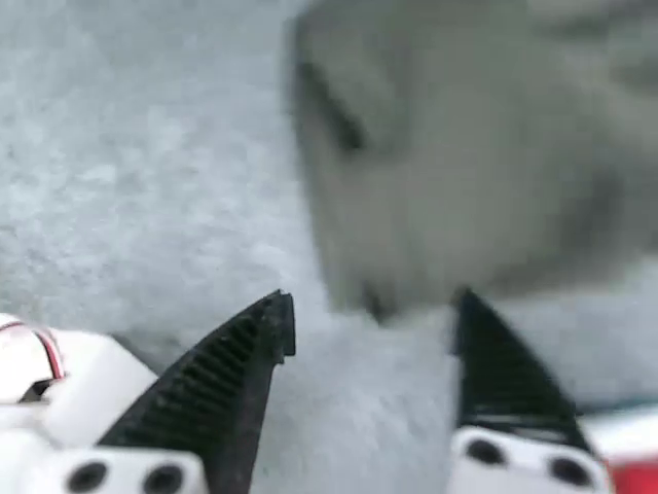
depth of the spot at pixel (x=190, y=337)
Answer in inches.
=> Roughly 7.8 in.
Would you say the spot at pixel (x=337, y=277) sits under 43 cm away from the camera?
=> Yes
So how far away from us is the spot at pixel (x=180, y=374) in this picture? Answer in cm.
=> 9.7 cm.
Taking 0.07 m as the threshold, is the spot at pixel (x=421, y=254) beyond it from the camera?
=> Yes
